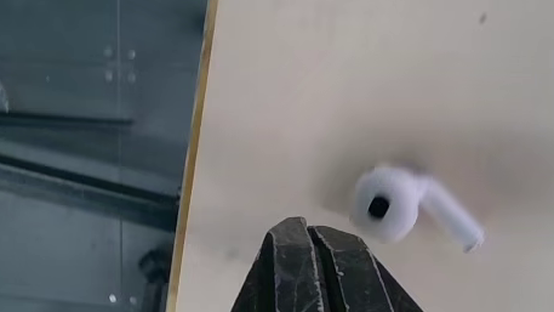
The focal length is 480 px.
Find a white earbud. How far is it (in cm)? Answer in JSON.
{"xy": [389, 197], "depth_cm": 10.3}
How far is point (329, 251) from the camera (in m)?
0.080
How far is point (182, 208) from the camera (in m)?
0.119
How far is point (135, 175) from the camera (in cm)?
86.4
